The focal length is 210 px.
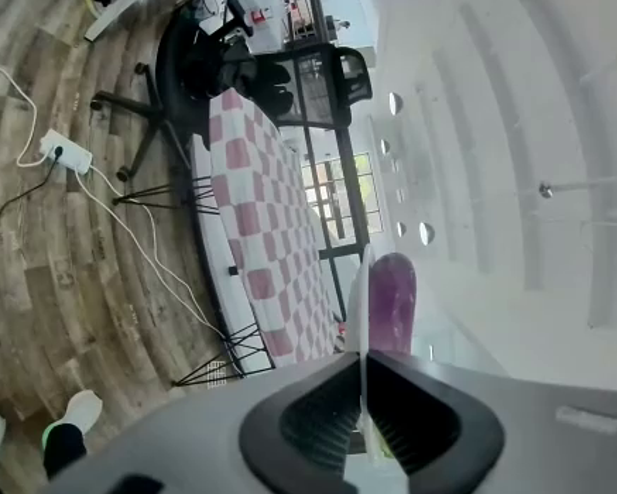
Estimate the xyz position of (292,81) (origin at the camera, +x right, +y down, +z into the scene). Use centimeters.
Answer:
(-11.3, -86.5, 97.2)

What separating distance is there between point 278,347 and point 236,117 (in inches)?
26.73

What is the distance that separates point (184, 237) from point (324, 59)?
4.232 feet

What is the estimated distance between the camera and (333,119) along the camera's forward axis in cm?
102.0

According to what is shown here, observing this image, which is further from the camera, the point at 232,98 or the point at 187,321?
the point at 187,321

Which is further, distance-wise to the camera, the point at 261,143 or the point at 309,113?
the point at 309,113

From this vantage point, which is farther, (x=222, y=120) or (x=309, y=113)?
(x=309, y=113)

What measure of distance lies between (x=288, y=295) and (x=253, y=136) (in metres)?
0.52

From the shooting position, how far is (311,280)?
0.97 m

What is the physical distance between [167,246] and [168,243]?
18 millimetres

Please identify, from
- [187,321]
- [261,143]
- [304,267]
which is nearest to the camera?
[261,143]

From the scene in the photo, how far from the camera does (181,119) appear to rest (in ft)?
2.25

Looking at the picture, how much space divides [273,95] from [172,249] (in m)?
0.99

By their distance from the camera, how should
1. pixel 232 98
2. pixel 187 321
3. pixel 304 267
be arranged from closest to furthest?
pixel 232 98
pixel 304 267
pixel 187 321

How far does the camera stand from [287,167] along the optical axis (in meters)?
0.94

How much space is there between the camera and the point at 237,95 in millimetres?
572

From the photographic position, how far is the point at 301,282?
841 millimetres

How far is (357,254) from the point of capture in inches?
48.82

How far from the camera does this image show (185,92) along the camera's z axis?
679mm

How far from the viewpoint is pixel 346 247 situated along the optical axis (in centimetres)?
124.7

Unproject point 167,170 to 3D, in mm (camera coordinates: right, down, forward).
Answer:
(-855, -452, 1172)

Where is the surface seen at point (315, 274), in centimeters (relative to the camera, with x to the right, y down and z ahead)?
(3.3, 13.7, 105.8)

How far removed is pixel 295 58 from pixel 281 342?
132.9 cm
